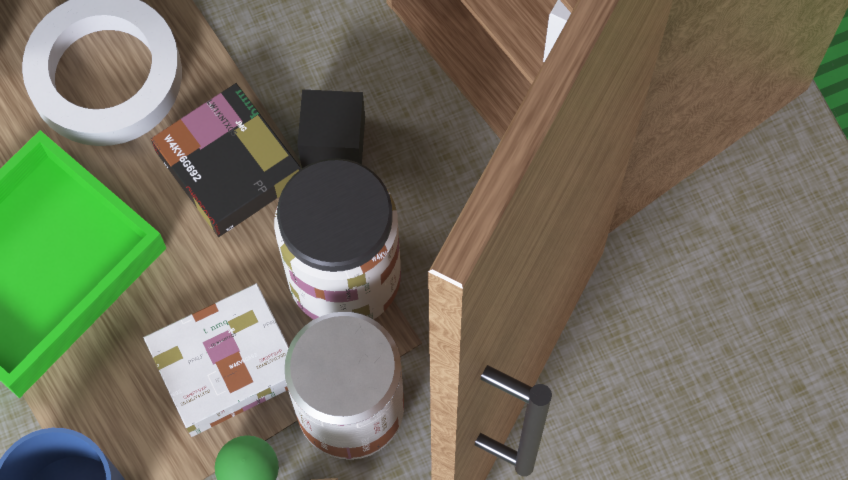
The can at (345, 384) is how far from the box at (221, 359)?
roughly 0.13 m
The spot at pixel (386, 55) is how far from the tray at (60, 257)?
roughly 0.28 m
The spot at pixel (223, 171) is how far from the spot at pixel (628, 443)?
roughly 0.34 m
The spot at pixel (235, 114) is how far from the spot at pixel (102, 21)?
roughly 0.13 m
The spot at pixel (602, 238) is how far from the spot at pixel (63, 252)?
roughly 0.38 m
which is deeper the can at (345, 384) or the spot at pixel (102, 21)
the spot at pixel (102, 21)
